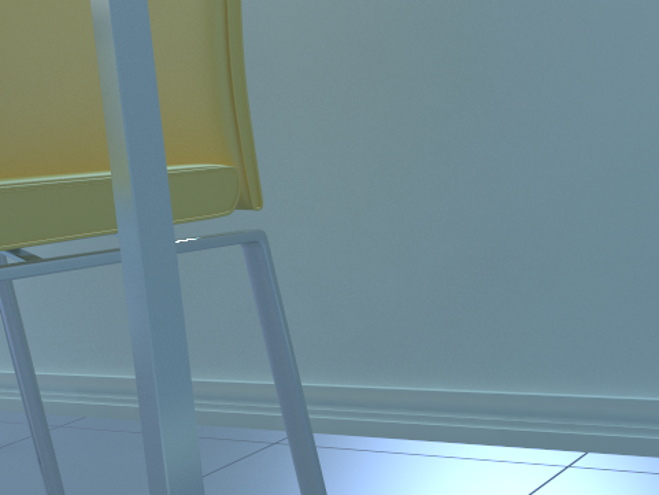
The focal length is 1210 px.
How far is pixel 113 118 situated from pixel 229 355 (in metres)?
1.02

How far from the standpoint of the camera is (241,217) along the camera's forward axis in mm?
1613

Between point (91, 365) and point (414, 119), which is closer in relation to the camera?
point (414, 119)

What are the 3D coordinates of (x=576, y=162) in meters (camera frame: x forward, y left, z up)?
(1.36, -0.27, 0.09)

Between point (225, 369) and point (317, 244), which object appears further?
point (225, 369)

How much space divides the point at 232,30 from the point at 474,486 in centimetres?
58

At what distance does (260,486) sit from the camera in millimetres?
1366

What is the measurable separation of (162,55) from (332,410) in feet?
2.21

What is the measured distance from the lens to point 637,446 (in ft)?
4.44

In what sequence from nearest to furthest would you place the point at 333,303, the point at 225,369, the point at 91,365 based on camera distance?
1. the point at 333,303
2. the point at 225,369
3. the point at 91,365

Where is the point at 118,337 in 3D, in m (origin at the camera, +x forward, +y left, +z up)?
(1.77, 0.31, -0.13)

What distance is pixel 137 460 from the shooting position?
5.01 feet

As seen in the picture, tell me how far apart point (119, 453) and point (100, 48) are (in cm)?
100

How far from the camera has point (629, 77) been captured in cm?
132

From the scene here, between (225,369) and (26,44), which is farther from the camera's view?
(225,369)

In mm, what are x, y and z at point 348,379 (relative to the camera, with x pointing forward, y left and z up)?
(1558, -24, -168)

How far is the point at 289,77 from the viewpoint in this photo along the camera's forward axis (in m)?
1.54

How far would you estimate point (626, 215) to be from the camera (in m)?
1.34

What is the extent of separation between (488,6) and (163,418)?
2.78ft

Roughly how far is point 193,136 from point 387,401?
0.61 metres

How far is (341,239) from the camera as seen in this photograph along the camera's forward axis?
5.03 feet

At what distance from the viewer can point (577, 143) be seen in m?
1.36

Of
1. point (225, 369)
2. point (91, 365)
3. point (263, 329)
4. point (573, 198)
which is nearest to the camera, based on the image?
point (263, 329)
